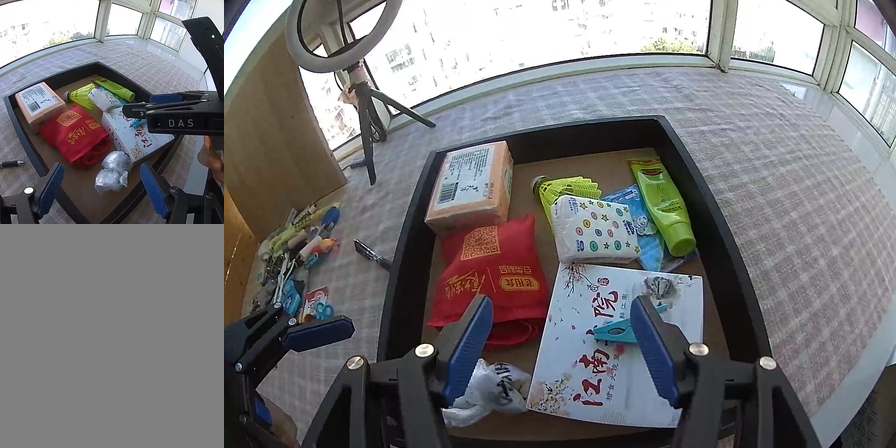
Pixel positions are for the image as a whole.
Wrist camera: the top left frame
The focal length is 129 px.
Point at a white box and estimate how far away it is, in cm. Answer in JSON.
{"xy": [131, 140], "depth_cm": 23.1}
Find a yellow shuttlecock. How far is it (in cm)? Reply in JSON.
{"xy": [81, 95], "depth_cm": 28.1}
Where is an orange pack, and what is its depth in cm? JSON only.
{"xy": [39, 104], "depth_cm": 23.5}
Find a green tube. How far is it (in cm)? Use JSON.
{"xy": [114, 87], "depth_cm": 35.2}
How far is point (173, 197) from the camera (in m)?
0.063
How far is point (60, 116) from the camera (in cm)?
23.5
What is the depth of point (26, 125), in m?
0.257
